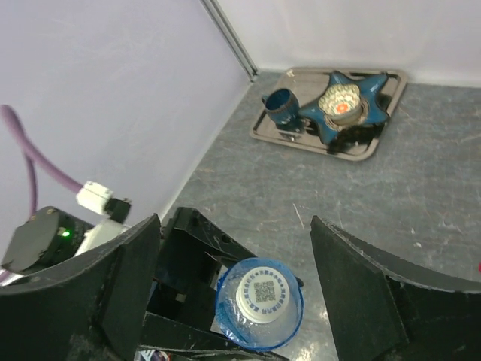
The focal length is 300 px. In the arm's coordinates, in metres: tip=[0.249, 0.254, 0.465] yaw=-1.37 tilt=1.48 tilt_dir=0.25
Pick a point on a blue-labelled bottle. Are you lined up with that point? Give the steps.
Blue-labelled bottle: at (259, 302)
Going straight down, the gripper lands at: (373, 329)
Gap right in the image ≈ -0.016 m
Gap up in the image ≈ -0.027 m (as if seen from straight overhead; perspective puts the point's pixel above the landing spot)
Image right, in the arm's axes = (cos(yaw), sin(yaw)) = (cos(-1.37), sin(-1.37)) = (0.199, -0.980)
Image up, in the arm's axes = (-sin(yaw), cos(yaw)) = (0.980, 0.199)
Move = gap right · image right + gap up · image up = -0.016 · (0.199, -0.980) + (-0.027) · (0.980, 0.199) = (-0.030, 0.010) m
New position = tip + move = (0.249, 0.254) + (-0.030, 0.010) = (0.219, 0.264) m
Length of the move = √((-0.030)² + 0.010²) = 0.032 m
Lined up (within 0.02 m)? 0.032 ≥ 0.02, so no
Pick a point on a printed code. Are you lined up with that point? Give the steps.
Printed code: at (264, 289)
Going straight down, the gripper lands at: (373, 329)
Gap right in the image ≈ -0.011 m
Gap up in the image ≈ -0.019 m (as if seen from straight overhead; perspective puts the point's pixel above the landing spot)
Image right, in the arm's axes = (cos(yaw), sin(yaw)) = (cos(-1.37), sin(-1.37)) = (0.199, -0.980)
Image up, in the arm's axes = (-sin(yaw), cos(yaw)) = (0.980, 0.199)
Move = gap right · image right + gap up · image up = -0.011 · (0.199, -0.980) + (-0.019) · (0.980, 0.199) = (-0.021, 0.007) m
New position = tip + move = (0.249, 0.254) + (-0.021, 0.007) = (0.228, 0.261) m
Length of the move = √((-0.021)² + 0.007²) = 0.022 m
Lined up (within 0.02 m)? 0.022 ≥ 0.02, so no
